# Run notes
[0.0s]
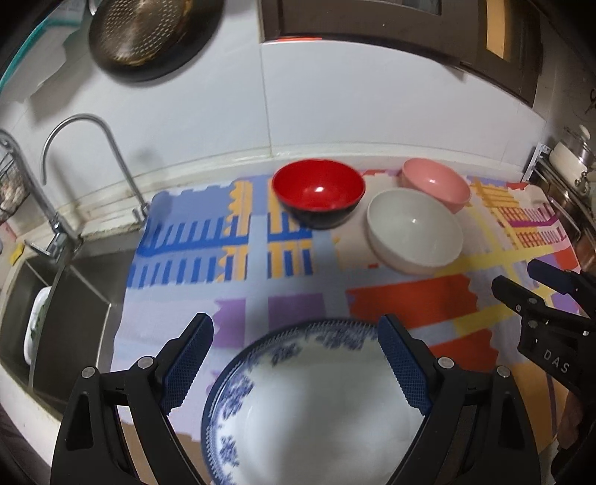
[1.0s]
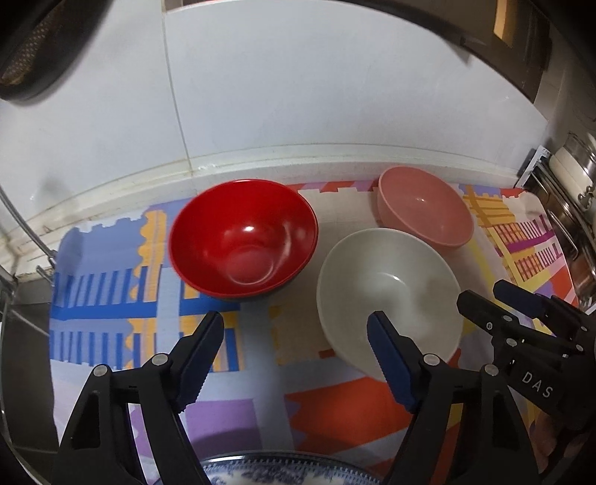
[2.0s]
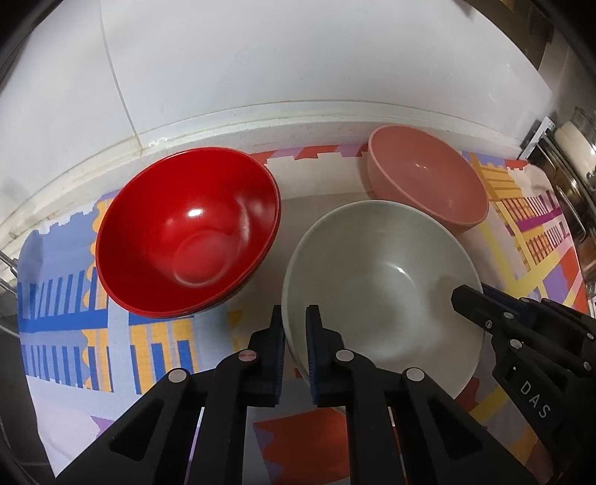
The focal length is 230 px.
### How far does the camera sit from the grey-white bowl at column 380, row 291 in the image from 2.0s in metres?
0.154 m

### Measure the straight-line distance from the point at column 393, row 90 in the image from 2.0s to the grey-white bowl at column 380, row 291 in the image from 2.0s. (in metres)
0.216 m

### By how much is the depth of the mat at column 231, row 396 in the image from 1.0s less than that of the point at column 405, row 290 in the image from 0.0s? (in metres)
0.089 m

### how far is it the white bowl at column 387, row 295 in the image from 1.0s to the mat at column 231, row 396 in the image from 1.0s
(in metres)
0.168 m

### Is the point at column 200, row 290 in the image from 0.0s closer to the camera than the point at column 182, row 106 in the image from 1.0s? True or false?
False

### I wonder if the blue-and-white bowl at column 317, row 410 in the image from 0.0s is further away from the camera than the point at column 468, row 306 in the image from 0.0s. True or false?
False

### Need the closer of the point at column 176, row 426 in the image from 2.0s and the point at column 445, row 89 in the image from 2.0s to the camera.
The point at column 176, row 426 in the image from 2.0s

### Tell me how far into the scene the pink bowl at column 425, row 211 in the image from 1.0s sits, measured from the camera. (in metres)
0.257 m

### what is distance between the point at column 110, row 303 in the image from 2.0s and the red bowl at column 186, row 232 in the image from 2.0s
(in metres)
0.096 m

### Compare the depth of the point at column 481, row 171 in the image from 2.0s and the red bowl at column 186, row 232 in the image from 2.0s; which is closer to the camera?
The red bowl at column 186, row 232 in the image from 2.0s

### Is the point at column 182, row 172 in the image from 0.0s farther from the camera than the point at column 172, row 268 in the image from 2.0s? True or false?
True

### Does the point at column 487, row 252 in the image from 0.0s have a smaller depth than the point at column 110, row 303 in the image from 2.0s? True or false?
False

